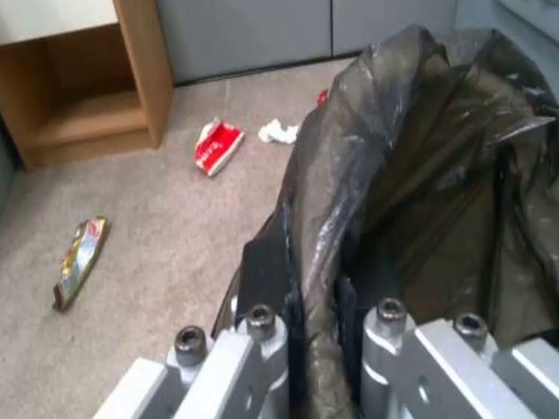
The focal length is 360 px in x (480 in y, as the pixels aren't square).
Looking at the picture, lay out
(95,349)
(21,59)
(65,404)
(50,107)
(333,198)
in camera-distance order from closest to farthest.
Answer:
(333,198) < (65,404) < (95,349) < (21,59) < (50,107)

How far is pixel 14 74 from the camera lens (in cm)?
102.0

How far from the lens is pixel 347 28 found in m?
1.26

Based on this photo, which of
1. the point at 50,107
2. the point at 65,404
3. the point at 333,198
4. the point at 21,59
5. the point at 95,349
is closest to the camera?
the point at 333,198

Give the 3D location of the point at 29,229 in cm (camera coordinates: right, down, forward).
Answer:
(-62.6, 3.8, 89.6)

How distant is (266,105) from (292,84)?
128mm

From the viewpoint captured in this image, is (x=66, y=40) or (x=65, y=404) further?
(x=66, y=40)

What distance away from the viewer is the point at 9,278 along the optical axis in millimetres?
798

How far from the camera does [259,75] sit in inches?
51.36

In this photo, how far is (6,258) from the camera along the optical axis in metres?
0.84

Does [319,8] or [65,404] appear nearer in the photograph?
[65,404]

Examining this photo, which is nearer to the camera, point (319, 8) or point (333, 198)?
point (333, 198)

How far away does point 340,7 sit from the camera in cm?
122.6

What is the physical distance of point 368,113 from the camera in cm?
13.0

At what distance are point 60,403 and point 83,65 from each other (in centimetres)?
93.2

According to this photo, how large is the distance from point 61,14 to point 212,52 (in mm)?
503

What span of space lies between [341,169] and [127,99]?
1.17 m

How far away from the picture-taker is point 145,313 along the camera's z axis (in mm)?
699

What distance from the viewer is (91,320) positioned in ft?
2.30

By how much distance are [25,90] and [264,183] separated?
0.75 metres

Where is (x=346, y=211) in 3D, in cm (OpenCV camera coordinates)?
(2.1, 0.0, 11.8)

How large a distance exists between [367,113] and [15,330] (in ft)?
2.70

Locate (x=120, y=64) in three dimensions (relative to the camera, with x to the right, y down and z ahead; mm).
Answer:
(-543, -374, 1244)
